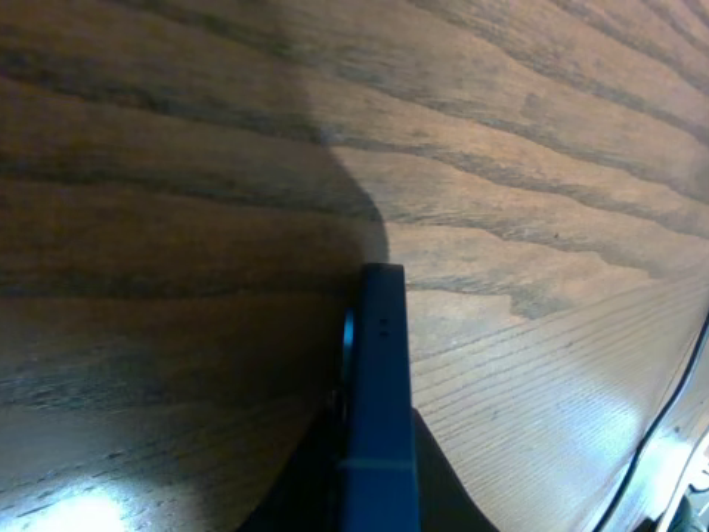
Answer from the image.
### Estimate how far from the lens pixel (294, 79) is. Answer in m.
about 0.064m

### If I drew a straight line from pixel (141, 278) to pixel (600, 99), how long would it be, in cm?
about 10.5cm

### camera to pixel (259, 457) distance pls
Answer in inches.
about 3.7in

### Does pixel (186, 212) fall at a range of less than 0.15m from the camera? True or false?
true

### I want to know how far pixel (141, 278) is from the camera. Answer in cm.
about 6.4cm

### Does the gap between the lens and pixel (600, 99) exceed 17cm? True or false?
false

